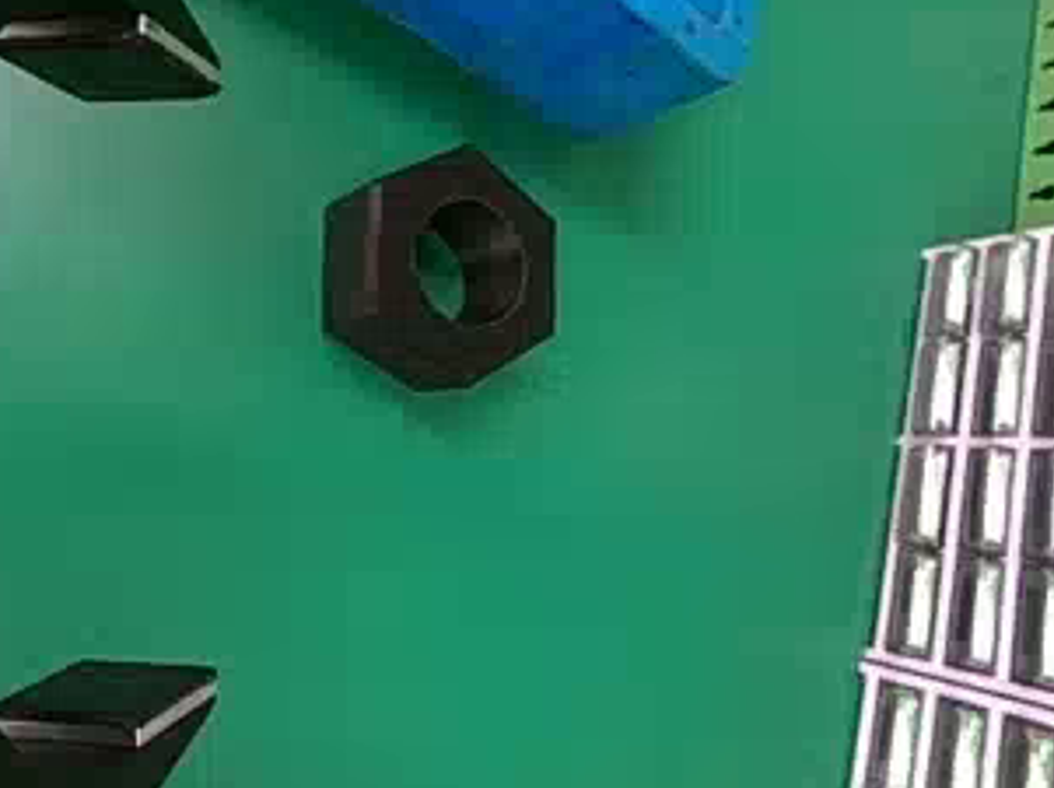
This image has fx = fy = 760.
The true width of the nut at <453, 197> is 9.0 cm.
